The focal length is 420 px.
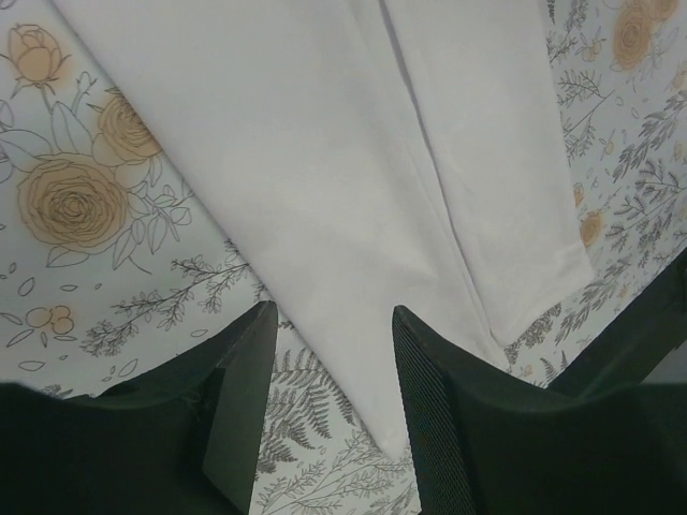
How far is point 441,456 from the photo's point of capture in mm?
79

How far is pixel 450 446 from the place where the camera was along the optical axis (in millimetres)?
73

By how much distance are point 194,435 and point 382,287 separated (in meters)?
0.197

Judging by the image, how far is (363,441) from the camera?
289mm

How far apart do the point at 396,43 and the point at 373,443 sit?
9.93 inches

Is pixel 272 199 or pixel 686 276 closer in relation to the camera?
pixel 272 199

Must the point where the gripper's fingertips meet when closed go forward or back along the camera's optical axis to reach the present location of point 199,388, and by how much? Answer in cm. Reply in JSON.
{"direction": "back", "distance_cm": 7.4}

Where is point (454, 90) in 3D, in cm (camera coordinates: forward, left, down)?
(24.0, -6.9, -9.8)

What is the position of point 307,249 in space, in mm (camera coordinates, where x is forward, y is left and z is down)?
(227, 15, -6)

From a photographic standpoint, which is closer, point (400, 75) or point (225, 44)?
point (225, 44)

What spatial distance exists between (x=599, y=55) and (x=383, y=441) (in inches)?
12.07

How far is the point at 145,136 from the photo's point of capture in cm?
17.7

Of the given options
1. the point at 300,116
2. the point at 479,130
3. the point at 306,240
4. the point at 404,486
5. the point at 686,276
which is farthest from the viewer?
the point at 686,276

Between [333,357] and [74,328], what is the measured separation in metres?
0.137

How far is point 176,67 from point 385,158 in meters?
0.113

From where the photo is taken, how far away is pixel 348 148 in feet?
0.723

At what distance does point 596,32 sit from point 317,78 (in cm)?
20.8

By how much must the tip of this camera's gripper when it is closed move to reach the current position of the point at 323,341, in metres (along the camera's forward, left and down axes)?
(0.100, 0.005, 0.029)

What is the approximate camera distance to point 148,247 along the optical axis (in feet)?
0.623

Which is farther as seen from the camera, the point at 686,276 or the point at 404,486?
the point at 686,276

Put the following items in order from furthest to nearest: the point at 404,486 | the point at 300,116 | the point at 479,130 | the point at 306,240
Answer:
the point at 404,486 > the point at 479,130 > the point at 306,240 > the point at 300,116

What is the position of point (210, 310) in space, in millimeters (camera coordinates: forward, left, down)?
(212, 63, 25)

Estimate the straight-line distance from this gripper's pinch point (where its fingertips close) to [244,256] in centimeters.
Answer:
7.9

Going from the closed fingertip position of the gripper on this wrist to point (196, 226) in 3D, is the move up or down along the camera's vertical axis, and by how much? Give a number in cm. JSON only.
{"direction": "up", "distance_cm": 3.4}

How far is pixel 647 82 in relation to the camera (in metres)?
0.317

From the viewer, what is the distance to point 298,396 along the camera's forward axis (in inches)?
9.94

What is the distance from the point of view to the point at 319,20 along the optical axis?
0.195m
